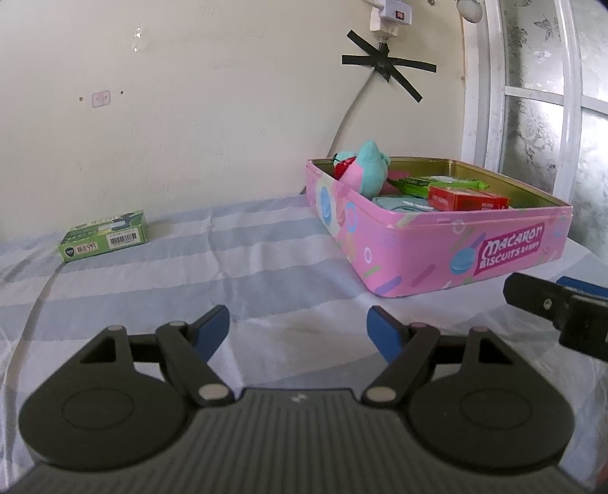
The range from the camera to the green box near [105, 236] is 295 millimetres.
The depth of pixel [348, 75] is 425 millimetres.
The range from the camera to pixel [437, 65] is 458 millimetres.
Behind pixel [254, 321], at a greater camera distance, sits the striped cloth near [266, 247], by 106 millimetres.
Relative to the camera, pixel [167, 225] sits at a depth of 377 millimetres.
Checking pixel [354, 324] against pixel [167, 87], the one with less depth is pixel [354, 324].
